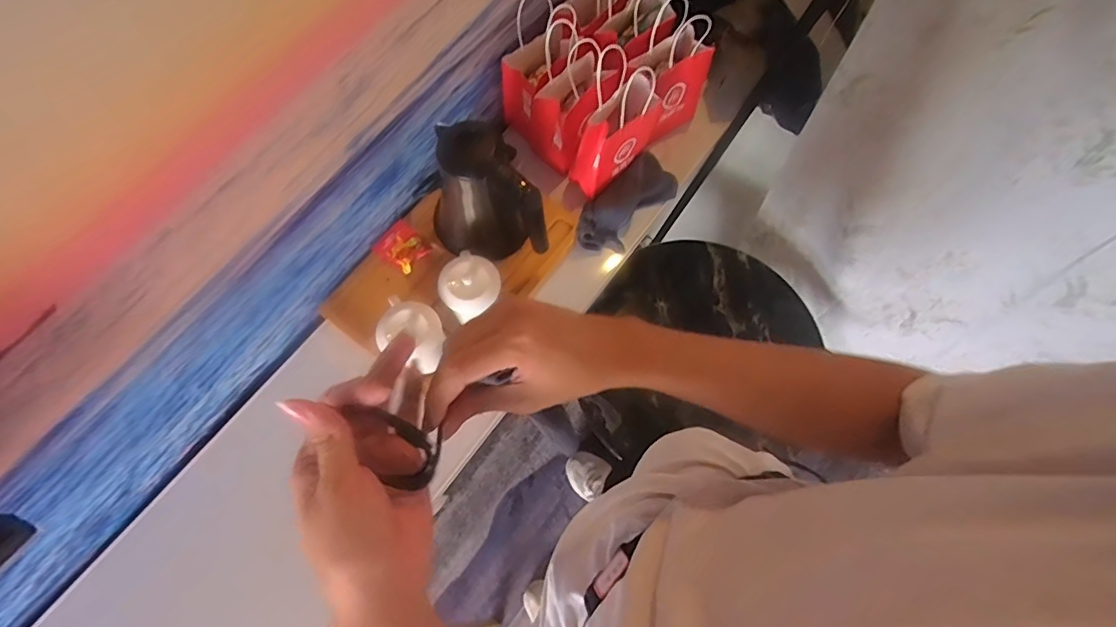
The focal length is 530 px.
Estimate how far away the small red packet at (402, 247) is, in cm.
82.2
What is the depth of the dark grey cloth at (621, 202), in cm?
87.0
